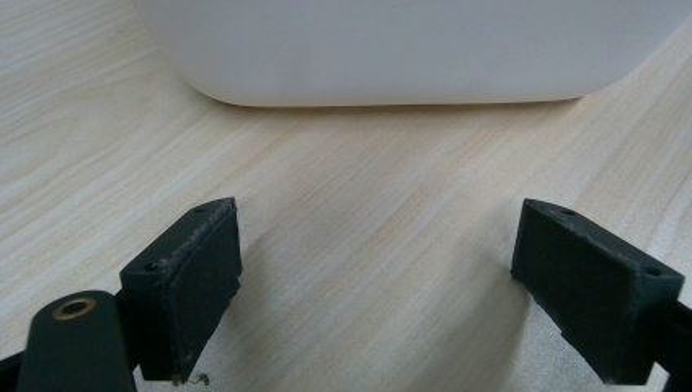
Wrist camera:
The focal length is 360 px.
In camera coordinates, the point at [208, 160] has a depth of 15.6cm.
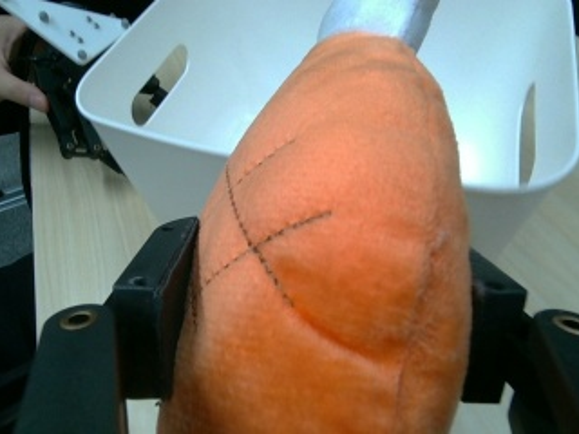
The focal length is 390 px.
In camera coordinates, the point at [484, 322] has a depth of 7.5cm.
